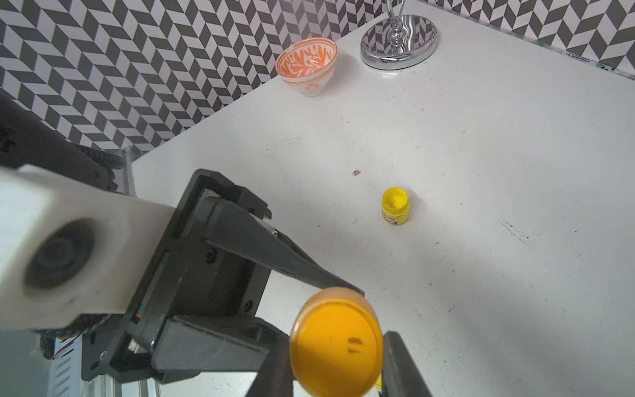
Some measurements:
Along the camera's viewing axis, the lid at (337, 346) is 9.1 centimetres out.
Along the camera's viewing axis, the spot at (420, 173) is 36.1 centimetres out.
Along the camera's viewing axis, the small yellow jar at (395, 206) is 32.2 centimetres out.
